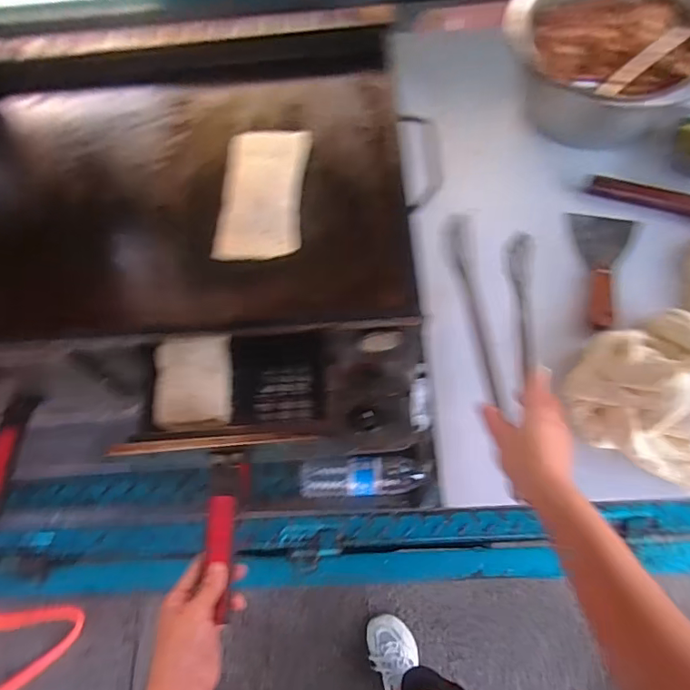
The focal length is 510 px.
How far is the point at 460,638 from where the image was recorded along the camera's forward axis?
123.5 cm

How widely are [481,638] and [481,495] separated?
3.050 feet

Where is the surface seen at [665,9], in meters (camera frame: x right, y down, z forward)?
(0.451, -0.467, 0.785)

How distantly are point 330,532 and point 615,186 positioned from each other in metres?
0.677

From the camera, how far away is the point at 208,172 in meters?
0.772

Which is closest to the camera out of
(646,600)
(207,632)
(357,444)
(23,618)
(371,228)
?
(646,600)

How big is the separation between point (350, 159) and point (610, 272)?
38.4 cm

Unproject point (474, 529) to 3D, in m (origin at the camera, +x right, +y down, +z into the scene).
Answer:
(0.210, 0.305, 0.807)

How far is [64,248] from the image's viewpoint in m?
0.781

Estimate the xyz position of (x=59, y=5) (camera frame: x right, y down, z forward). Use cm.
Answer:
(-47.9, -55.9, 91.2)

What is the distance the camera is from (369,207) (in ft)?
2.389

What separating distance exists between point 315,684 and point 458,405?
1002 millimetres

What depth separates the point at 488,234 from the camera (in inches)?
28.24

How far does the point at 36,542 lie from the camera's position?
0.840 meters

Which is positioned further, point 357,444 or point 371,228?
point 357,444

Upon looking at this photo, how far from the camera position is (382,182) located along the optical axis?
2.445 ft

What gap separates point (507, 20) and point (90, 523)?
1010 millimetres

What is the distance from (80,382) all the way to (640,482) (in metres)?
0.764

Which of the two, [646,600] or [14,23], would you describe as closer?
[646,600]

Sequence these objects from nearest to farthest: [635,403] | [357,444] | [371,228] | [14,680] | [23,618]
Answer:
[635,403], [371,228], [357,444], [23,618], [14,680]

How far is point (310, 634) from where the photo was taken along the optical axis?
4.053ft

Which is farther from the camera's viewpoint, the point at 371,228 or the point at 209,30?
the point at 209,30

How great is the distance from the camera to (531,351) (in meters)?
0.577
